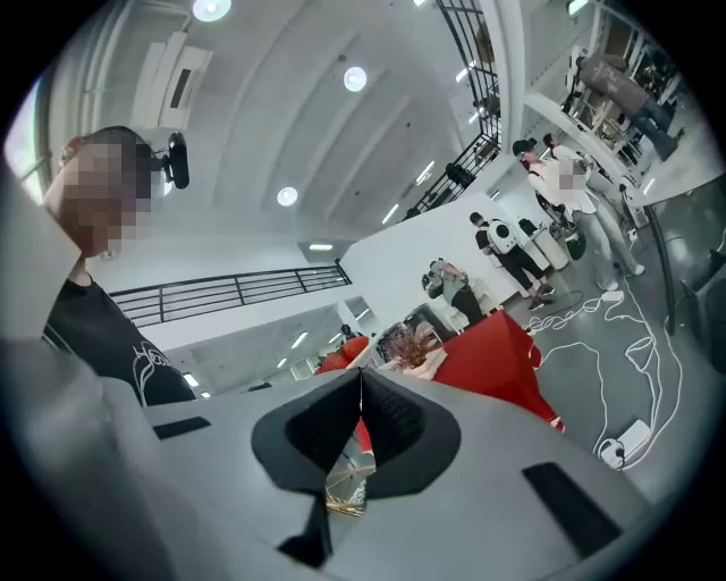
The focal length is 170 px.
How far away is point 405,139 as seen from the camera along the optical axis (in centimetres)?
517.9

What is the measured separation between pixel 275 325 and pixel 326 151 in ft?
17.347

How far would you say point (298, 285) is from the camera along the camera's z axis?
4.332 meters

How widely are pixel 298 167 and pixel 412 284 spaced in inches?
194.47

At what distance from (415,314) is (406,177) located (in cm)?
683.3

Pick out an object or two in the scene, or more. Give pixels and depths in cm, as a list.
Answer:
- red table [488, 353]: 53.1 cm

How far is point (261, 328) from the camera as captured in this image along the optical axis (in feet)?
9.996

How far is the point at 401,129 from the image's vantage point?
15.686 feet

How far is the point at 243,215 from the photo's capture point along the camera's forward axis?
4402 millimetres

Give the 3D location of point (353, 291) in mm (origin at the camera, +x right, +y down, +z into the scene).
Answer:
(-280, 90, 5154)

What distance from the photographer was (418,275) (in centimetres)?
394.1

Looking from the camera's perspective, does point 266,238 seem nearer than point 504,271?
No

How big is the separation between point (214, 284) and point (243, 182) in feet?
10.177

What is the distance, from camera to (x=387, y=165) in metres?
6.025

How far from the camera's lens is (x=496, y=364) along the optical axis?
42.6cm

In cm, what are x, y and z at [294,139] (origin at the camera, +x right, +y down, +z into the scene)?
(-192.4, -421.0, 374.7)

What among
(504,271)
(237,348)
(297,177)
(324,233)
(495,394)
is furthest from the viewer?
(324,233)

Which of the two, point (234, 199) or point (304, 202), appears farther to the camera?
point (304, 202)
